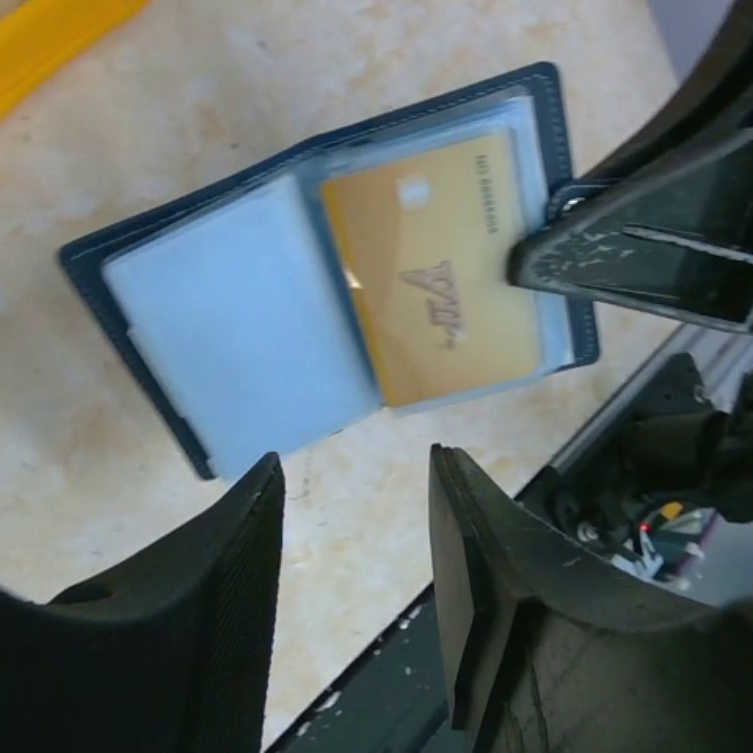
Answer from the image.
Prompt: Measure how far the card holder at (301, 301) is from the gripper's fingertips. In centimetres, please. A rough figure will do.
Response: roughly 7cm

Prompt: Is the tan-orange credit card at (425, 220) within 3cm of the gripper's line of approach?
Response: yes

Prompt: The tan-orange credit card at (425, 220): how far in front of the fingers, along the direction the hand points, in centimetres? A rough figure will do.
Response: roughly 9cm

